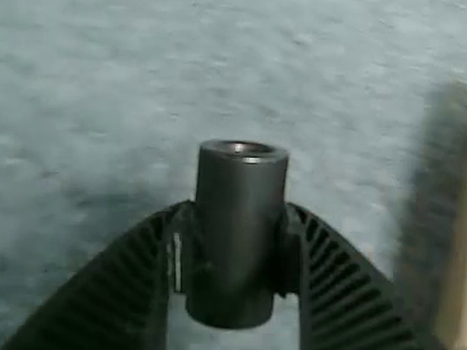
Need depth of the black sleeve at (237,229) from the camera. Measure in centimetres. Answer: 11.8 centimetres.
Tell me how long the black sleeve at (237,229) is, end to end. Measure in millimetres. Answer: 40 millimetres.
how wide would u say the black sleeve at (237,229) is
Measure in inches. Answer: 0.7 inches.
